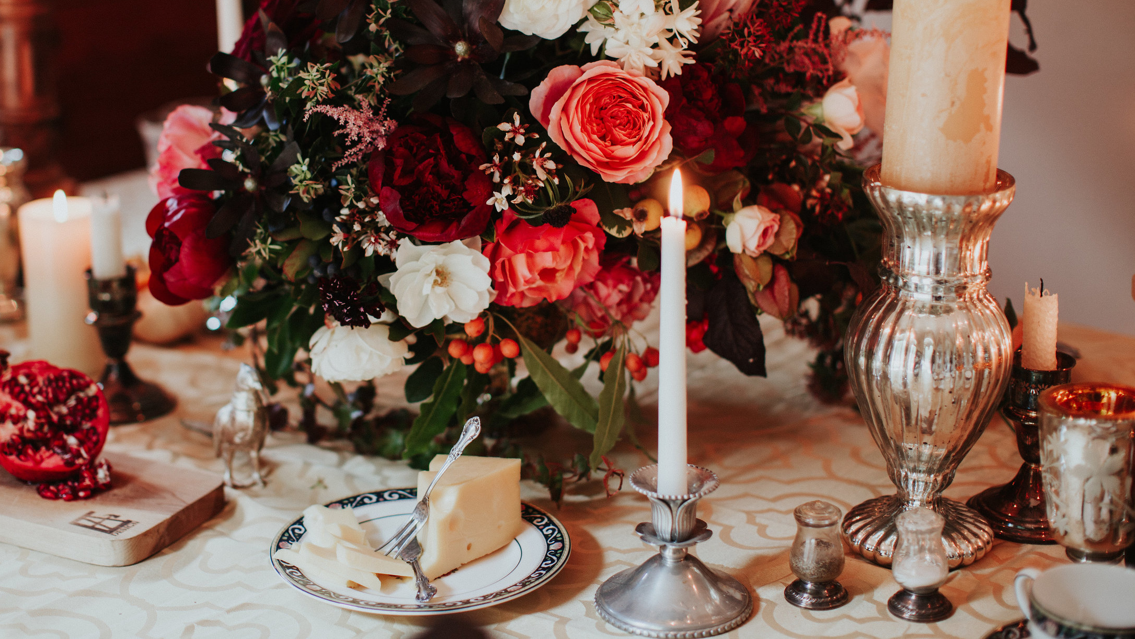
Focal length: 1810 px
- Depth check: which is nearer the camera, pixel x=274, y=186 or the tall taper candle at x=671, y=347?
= tall taper candle at x=671, y=347
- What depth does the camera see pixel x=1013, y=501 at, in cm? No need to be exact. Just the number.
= 118
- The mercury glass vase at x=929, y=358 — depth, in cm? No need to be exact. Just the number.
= 111
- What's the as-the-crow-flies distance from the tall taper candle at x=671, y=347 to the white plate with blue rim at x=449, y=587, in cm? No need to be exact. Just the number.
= 21
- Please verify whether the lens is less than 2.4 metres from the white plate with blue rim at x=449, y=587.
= yes
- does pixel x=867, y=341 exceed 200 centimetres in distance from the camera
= no
